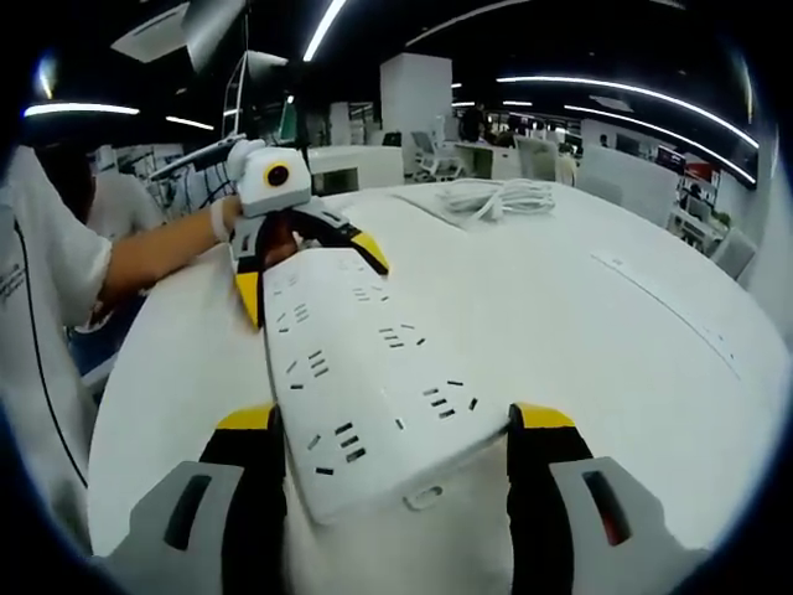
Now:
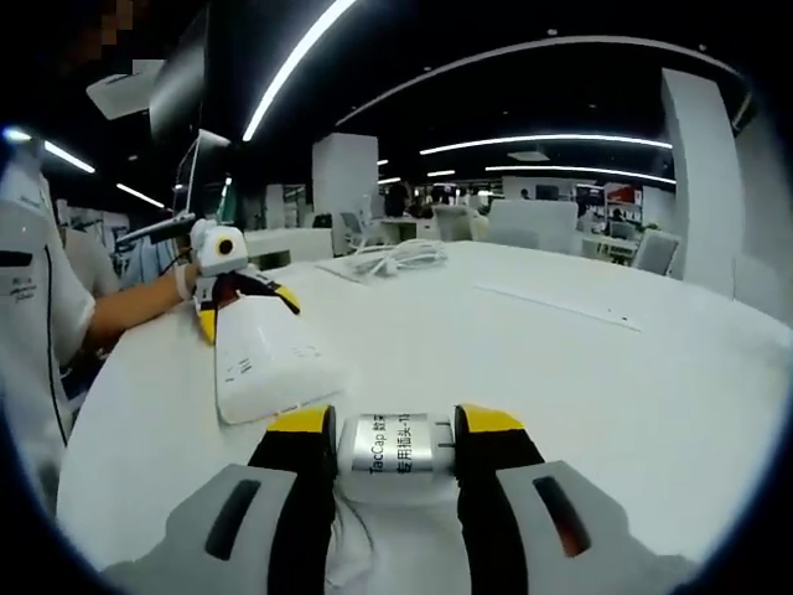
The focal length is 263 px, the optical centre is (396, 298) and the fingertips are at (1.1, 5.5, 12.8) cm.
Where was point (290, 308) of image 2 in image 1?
[373, 266]
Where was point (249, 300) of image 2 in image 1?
[313, 255]
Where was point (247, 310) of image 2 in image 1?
[311, 272]
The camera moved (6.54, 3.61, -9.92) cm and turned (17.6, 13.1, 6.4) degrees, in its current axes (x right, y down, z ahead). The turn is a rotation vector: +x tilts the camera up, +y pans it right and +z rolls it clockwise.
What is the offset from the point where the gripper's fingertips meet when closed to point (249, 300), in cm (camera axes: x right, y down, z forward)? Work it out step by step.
Match in image 1: (313, 255)
Lens distortion: large, but it mostly cancels out here
Corrected for the turn = (313, 255) rotated by (-17.6, -13.1, -6.4) degrees = (240, 351)
Parallax in y = 351 - 300 = 51 px
Pixels from centre = 351 - 298 = 53 px
Depth = (focal length * move down - pixels from centre * move ahead) / parallax = (263 * 3.61 - 53 * (-9.92)) / 51 = (949.43 - (-525.76)) / 51 = 1475.19 / 51 = 28.9 cm
Right of the camera ~ -18.1 cm
Down from the camera ~ 0.3 cm
From the fingertips = (right, down, depth) - fingertips = (-18.1, 0.3, 28.9) - (1.1, 5.5, 12.8) = (-19.2, -5.2, 16.1) cm
If I closed now, would that point be between the fingertips? no
